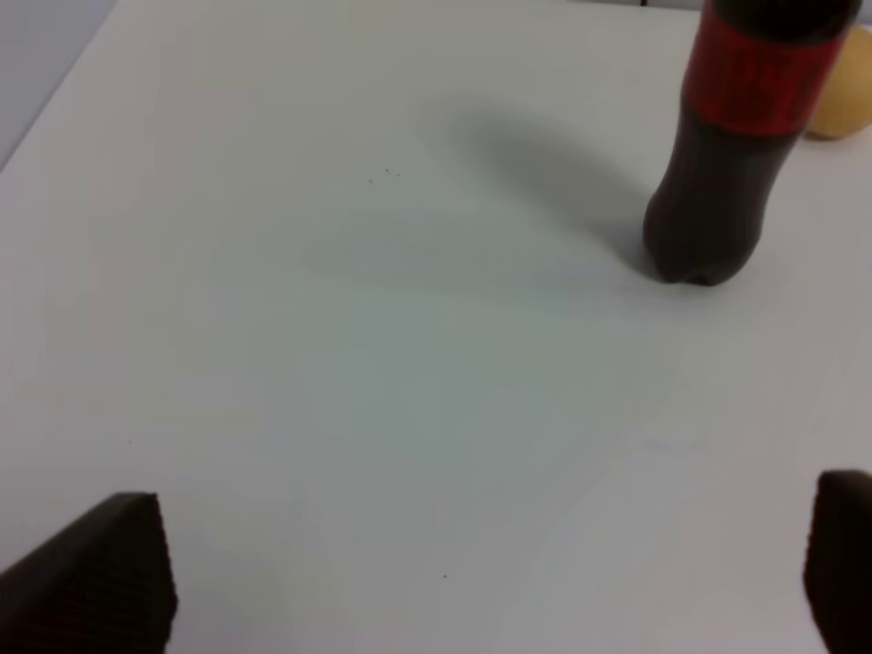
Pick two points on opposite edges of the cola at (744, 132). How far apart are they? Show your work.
Physical span ~ 5.5 cm
Endpoints: (680, 105), (789, 152)
Span in the image = sqrt((789 - 680)**2 + (152 - 105)**2) = 119 px
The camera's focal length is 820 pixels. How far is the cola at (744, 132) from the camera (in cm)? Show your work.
Depth = focal length * physical span / span in the image = 820 * 5.5 / 119 = 37.9 cm
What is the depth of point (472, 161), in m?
0.530
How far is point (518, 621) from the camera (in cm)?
34.4
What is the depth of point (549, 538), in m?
0.367
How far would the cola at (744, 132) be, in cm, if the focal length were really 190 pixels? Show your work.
Depth = focal length * physical span / span in the image = 190 * 5.5 / 119 = 8.8 cm
